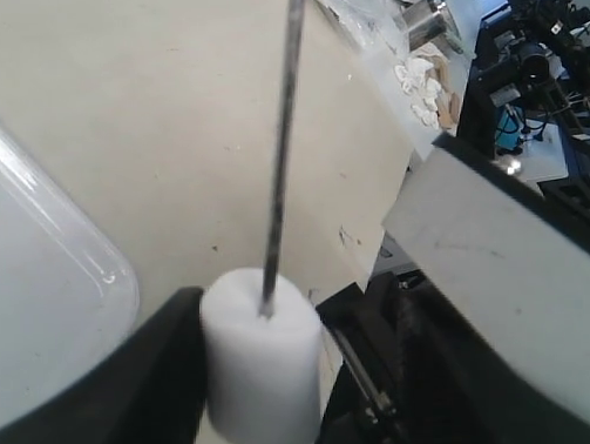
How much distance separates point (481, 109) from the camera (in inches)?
55.35

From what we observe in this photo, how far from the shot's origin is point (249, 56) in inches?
22.32

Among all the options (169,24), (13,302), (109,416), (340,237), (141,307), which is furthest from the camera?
(340,237)

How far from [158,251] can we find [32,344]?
105 millimetres

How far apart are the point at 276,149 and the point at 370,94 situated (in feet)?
1.006

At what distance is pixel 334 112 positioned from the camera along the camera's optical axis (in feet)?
2.228

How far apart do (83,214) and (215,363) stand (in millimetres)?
247

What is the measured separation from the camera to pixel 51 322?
298 mm

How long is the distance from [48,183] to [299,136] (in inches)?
12.06

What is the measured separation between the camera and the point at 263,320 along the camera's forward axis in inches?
4.21

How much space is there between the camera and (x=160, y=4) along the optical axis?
48.3cm

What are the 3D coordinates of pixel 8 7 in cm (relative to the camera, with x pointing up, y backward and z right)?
(13.4, -35.5, -17.8)

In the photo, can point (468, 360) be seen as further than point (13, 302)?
No

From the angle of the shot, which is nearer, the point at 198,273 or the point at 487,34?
the point at 198,273

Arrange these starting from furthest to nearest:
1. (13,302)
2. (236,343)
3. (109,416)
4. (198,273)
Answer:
1. (198,273)
2. (13,302)
3. (236,343)
4. (109,416)

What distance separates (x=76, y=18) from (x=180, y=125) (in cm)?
10.3

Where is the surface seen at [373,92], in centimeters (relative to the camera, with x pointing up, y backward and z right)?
(18.5, -81.2, 11.2)

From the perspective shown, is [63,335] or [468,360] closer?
[468,360]

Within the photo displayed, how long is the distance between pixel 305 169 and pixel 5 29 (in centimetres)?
29.7

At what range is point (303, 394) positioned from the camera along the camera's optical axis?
0.107 metres

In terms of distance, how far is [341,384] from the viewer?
0.474m

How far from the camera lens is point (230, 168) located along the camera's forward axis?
470 millimetres

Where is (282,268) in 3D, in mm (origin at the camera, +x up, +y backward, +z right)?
(-37, -473, -10)
